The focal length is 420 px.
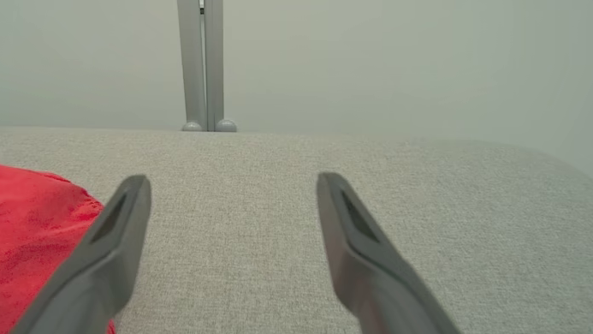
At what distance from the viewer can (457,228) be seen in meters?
0.319

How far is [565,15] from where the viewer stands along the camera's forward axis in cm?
66.2

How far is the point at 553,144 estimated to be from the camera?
0.779 metres

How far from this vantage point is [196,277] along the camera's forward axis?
0.246 m

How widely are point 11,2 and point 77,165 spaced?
0.394 m

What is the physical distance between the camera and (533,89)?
0.720m

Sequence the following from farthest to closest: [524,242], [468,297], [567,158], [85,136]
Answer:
1. [567,158]
2. [85,136]
3. [524,242]
4. [468,297]

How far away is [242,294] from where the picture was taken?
241mm

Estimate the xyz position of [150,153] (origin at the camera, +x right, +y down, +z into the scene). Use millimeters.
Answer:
(-131, -12, 361)

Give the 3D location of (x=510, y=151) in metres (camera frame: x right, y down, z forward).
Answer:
(0.202, -0.016, 0.445)

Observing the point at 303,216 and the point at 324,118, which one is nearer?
the point at 303,216

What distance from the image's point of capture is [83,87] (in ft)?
2.038

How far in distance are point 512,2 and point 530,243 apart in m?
0.458

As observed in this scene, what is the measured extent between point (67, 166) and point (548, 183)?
406 mm

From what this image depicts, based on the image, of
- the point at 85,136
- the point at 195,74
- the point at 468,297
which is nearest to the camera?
the point at 468,297

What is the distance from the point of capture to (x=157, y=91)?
642 millimetres

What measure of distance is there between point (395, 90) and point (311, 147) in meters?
0.341

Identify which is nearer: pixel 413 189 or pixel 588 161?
pixel 413 189

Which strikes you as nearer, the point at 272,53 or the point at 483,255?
the point at 483,255

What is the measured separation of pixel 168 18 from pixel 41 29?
19.6cm

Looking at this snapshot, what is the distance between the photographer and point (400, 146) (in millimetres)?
424

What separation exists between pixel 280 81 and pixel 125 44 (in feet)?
0.810

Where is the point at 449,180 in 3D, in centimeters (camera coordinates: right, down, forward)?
(12.4, 1.0, 37.5)
